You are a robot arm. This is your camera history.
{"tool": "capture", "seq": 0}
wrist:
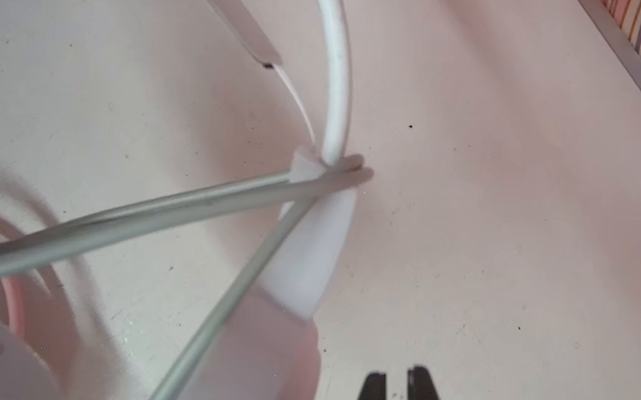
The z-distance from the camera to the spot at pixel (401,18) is 301 millimeters.
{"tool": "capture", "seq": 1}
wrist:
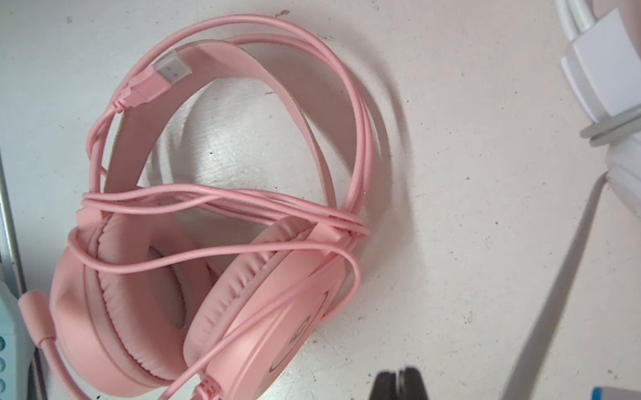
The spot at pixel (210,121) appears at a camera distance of 330 millimeters.
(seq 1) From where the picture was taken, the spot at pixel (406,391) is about 87 millimeters away.
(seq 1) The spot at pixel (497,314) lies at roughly 289 millimeters from the camera.
